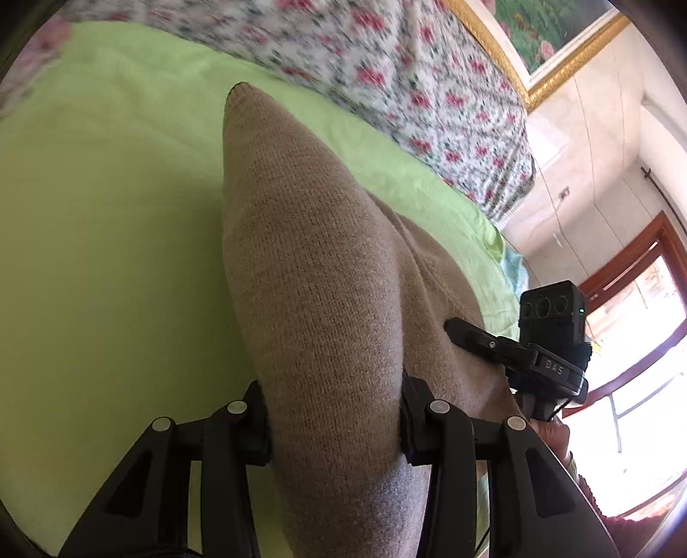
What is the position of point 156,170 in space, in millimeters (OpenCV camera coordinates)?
(-171, -112, 190)

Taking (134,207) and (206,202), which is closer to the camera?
(134,207)

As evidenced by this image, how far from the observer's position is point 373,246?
9.9 cm

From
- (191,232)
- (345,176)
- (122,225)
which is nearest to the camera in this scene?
(345,176)

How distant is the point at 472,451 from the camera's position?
0.060 m

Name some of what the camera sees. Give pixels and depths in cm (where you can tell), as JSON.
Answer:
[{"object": "window", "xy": [635, 343]}, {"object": "folded beige knit garment", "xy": [309, 274], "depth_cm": 8.7}, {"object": "floral quilt", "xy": [408, 86], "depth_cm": 33.7}, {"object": "green bed sheet", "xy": [107, 257]}]

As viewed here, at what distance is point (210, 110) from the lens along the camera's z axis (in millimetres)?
247

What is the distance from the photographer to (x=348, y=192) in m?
0.107

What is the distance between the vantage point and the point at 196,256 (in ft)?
0.587

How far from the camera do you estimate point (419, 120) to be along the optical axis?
400 mm

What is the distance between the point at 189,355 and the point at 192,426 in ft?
0.269

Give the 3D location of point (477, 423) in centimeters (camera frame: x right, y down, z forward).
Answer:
(5.1, 4.9, 7.8)

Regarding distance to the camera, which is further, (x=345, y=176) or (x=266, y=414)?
(x=345, y=176)

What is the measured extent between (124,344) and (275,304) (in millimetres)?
113

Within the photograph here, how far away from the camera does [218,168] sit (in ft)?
0.790

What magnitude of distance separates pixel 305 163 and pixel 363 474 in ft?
0.404

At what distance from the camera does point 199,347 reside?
14.8cm

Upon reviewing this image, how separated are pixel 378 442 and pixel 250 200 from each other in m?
0.103
